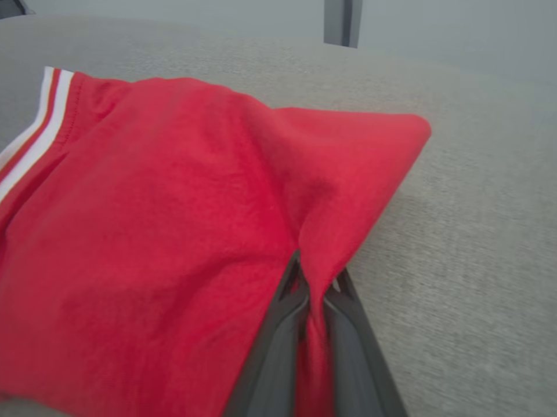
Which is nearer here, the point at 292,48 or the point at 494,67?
the point at 292,48

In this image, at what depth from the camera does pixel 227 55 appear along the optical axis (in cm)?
29.5

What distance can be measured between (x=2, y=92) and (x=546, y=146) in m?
0.439

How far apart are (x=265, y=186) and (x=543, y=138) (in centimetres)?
20.6

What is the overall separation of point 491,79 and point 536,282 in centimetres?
21.9

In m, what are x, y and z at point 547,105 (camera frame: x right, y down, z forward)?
(0.224, -0.088, 0.217)

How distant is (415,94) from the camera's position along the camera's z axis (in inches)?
9.10

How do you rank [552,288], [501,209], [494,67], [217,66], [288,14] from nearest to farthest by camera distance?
[552,288], [501,209], [217,66], [494,67], [288,14]

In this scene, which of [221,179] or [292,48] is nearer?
[221,179]

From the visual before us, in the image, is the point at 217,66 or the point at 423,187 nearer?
the point at 423,187

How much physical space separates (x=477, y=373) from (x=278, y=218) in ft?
0.330

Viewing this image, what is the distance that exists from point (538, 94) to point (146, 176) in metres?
0.313

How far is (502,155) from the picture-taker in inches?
6.81

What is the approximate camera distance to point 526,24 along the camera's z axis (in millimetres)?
412

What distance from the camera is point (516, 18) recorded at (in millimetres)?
414

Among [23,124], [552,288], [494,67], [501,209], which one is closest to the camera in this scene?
[552,288]

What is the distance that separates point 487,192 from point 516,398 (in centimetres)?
10.6

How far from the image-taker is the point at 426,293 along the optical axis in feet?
0.385

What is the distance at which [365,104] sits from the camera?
0.219m

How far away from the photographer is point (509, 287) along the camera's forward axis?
0.115 meters

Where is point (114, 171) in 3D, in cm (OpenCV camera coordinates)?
(-7.3, -1.6, 13.7)

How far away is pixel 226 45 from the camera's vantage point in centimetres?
31.9

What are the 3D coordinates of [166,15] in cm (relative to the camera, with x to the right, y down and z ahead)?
(-26.2, -45.4, 73.1)
